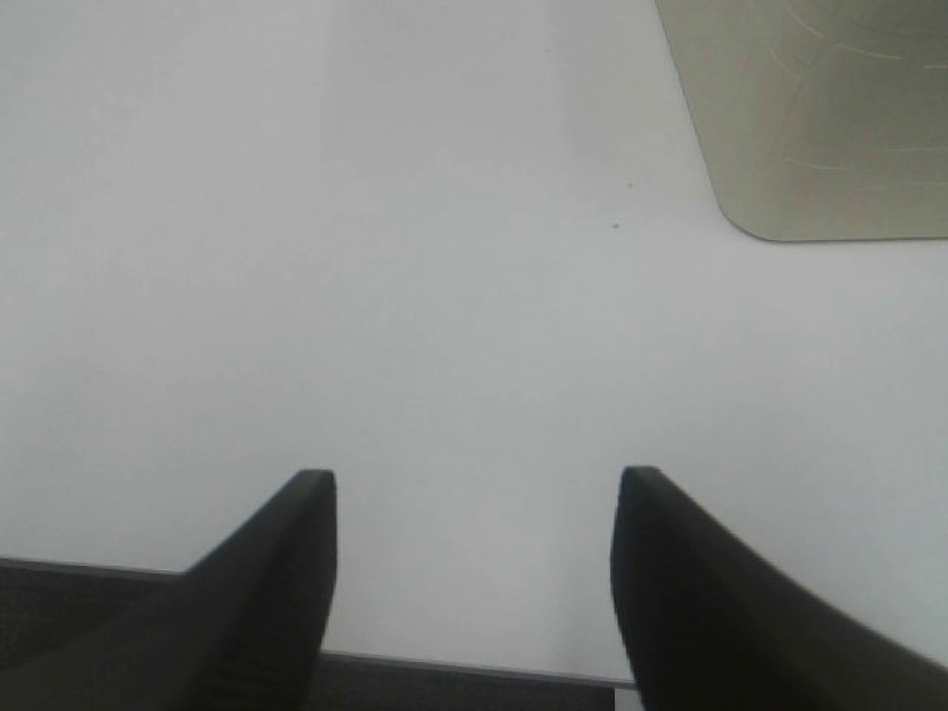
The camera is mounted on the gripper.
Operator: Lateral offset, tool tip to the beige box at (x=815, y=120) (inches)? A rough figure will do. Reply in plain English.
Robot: The lateral shift required before the jaws line up with the beige box at (x=815, y=120) is 6 in to the right.
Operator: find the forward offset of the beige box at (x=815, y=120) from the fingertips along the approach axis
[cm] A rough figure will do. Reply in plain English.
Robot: Counting only the direction the gripper points, the beige box at (x=815, y=120) is ahead of the jaw tips by 25 cm.
